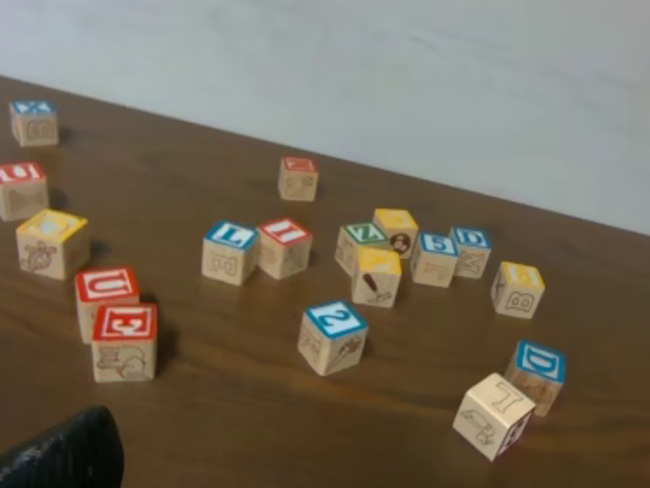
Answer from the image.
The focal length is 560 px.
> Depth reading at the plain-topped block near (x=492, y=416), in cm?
29.4 cm
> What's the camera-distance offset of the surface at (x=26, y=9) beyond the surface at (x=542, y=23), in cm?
10.4 cm
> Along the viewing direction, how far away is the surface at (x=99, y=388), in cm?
31.0 cm
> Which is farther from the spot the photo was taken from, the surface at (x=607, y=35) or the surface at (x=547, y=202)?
The surface at (x=547, y=202)
